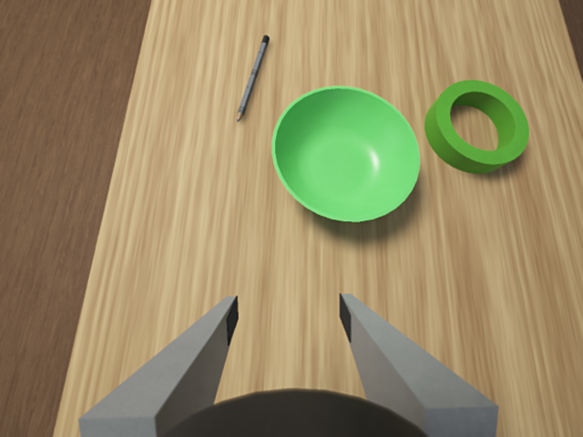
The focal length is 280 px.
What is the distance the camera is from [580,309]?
0.29m

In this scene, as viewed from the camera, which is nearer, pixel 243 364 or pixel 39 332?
pixel 243 364

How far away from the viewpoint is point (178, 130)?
306 millimetres

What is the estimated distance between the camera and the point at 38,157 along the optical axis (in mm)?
1004

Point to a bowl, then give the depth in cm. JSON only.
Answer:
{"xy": [345, 153], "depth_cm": 31.0}

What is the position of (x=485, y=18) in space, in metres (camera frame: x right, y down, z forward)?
(0.269, -0.278, 0.388)

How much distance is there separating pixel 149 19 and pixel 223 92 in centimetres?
13.8

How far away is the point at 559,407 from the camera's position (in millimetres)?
261

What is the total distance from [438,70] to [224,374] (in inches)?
16.73

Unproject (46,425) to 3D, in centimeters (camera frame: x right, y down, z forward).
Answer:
(-70.2, 59.2, 79.7)

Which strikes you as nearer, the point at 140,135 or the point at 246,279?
the point at 246,279

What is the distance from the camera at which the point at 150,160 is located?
0.965 ft

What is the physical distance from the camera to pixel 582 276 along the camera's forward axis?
0.30 meters

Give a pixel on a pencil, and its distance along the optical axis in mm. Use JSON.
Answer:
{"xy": [252, 77], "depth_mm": 323}

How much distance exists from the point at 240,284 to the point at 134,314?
0.10 m

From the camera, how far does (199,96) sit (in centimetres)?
31.9

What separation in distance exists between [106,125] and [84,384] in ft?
3.59

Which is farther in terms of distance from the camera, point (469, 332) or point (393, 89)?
point (393, 89)

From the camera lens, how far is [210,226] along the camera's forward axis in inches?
11.05
